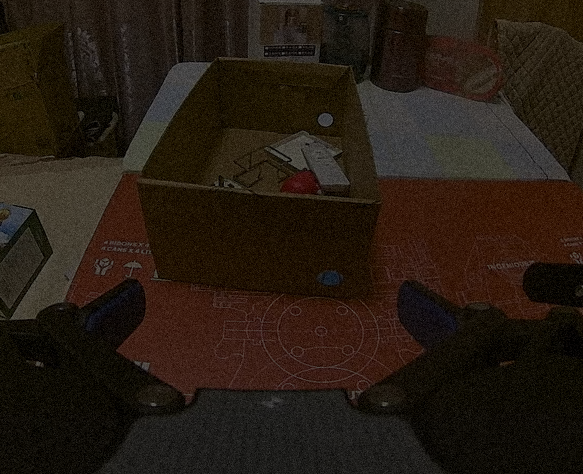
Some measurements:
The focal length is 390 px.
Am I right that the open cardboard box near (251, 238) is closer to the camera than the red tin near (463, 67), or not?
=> Yep
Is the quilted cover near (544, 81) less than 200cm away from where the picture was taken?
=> Yep
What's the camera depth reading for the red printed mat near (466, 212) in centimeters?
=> 52.1
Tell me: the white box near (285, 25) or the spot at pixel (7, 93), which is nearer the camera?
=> white box near (285, 25)
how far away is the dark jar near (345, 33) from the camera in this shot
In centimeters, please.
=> 73.2
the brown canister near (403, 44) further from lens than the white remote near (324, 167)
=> Yep
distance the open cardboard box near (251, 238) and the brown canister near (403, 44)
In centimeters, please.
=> 61.9
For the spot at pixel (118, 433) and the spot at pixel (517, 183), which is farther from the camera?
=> spot at pixel (517, 183)
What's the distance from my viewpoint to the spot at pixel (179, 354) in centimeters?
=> 34.4
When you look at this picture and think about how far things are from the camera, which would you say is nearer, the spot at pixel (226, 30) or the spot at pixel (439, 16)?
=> spot at pixel (439, 16)
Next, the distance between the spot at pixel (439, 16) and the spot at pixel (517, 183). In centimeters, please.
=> 71.5
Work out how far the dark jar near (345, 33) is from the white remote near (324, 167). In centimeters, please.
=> 39.0
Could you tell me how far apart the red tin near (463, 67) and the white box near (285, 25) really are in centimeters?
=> 42.2
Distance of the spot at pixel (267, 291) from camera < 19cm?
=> Nope
